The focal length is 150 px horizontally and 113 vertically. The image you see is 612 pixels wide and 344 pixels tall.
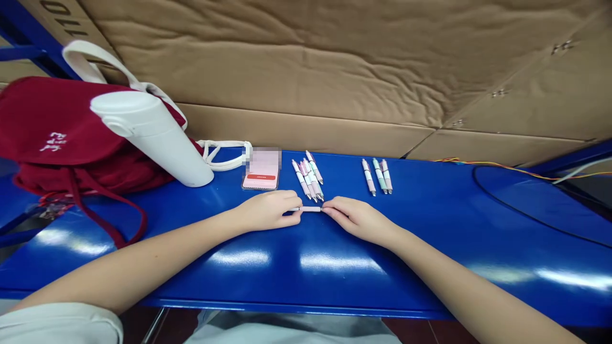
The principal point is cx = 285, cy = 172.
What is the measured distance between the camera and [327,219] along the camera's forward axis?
0.877ft

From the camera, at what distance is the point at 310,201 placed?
12.15 inches

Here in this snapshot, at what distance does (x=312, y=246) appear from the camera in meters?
0.248

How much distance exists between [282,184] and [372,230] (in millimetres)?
193

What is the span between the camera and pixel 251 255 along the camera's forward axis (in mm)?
236

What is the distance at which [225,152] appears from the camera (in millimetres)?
414

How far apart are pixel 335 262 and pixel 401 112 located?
408mm

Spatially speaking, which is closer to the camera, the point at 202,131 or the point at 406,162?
the point at 202,131

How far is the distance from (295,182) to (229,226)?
0.576ft

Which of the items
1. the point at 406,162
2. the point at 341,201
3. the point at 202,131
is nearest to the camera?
the point at 341,201

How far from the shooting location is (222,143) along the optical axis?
0.409 meters

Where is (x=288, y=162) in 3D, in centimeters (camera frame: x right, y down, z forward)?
(0.7, -3.4, 38.6)

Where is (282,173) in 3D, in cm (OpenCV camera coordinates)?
(-1.0, 0.1, 36.3)

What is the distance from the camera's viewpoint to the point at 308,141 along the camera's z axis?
417 mm

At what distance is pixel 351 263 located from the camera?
239 millimetres

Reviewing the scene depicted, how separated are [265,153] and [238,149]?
0.076 metres

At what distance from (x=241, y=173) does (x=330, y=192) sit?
216 millimetres

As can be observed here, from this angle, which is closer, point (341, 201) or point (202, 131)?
point (341, 201)

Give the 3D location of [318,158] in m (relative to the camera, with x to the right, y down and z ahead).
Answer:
(0.087, -0.052, 0.408)

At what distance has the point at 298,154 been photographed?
1.347ft

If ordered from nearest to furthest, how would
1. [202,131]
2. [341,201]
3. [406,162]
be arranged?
[341,201] < [202,131] < [406,162]

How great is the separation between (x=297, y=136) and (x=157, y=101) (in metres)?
0.288
